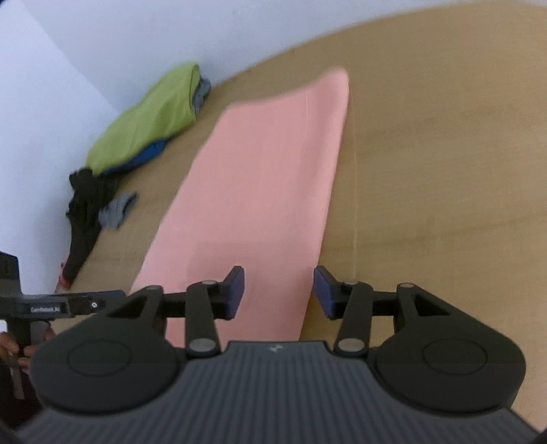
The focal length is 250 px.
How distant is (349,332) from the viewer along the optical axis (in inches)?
2.60

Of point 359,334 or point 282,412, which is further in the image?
point 359,334

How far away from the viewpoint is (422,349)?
52 mm

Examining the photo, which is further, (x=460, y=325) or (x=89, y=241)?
(x=89, y=241)

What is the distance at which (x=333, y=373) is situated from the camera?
0.160 feet

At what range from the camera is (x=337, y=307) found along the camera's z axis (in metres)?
0.097

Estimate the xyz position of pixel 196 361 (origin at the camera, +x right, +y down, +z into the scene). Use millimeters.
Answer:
(-20, 32, 53)

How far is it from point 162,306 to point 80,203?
635mm

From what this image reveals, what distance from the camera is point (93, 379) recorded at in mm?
40

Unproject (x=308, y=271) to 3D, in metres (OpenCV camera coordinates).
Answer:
(0.020, 0.029, 0.173)

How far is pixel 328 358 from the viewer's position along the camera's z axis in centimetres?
5.4

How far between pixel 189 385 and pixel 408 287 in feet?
0.280

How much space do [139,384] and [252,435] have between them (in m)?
0.027

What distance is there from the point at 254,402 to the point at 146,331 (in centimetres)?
3.7

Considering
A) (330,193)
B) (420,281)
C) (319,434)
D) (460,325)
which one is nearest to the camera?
(319,434)

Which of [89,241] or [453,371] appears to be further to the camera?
[89,241]

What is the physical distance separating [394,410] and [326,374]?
0.69 inches

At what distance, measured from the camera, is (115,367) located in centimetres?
4.5

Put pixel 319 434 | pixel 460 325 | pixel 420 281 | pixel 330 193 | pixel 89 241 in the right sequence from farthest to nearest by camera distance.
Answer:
pixel 89 241 > pixel 330 193 > pixel 420 281 > pixel 460 325 > pixel 319 434

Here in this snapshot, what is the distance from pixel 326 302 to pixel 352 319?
32 mm

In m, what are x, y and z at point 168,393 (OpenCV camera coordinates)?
(-0.023, 0.034, 0.042)

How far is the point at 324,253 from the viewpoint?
0.613 feet

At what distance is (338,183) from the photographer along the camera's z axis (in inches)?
8.41
